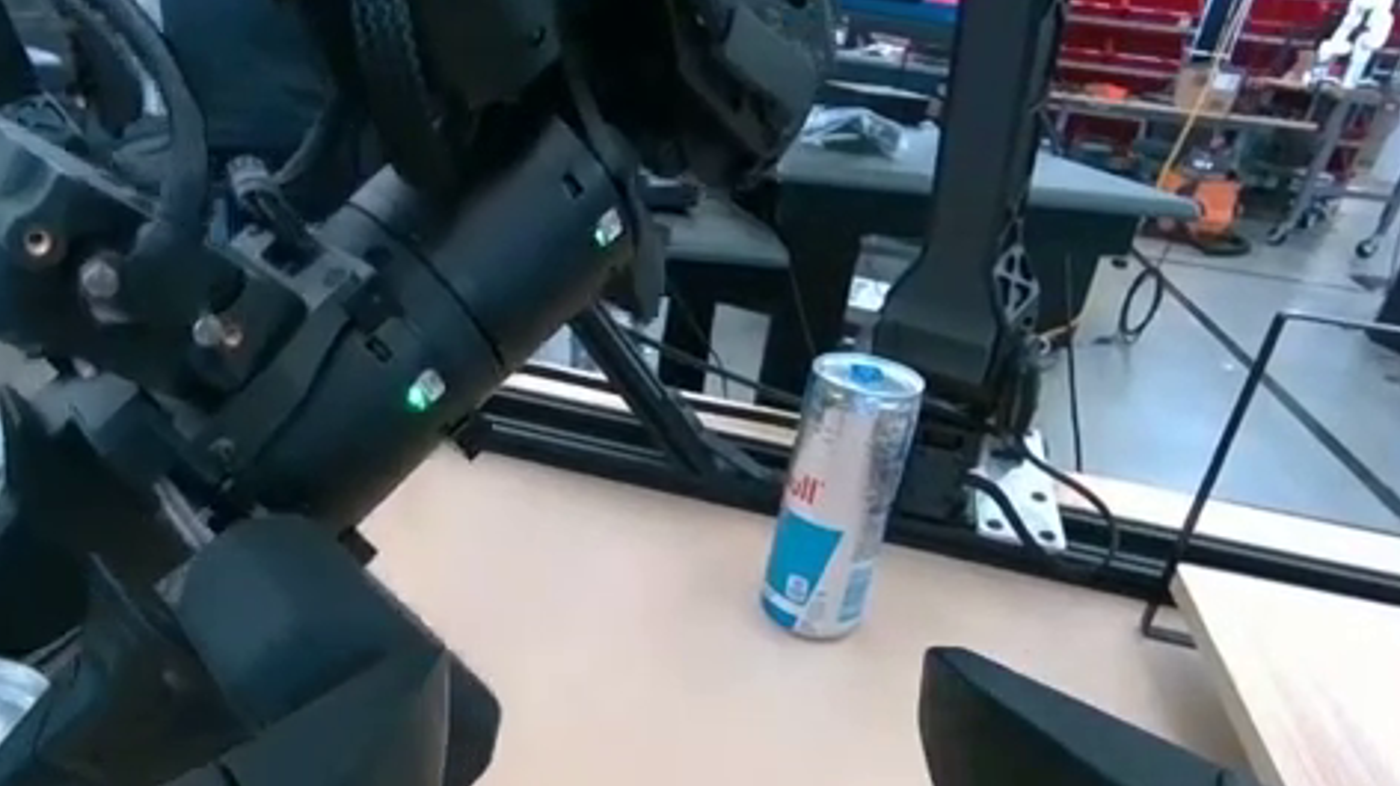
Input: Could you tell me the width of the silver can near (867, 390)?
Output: 5.2 centimetres
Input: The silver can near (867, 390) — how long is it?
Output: 14.7 centimetres
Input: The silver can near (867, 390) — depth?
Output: 45.2 centimetres
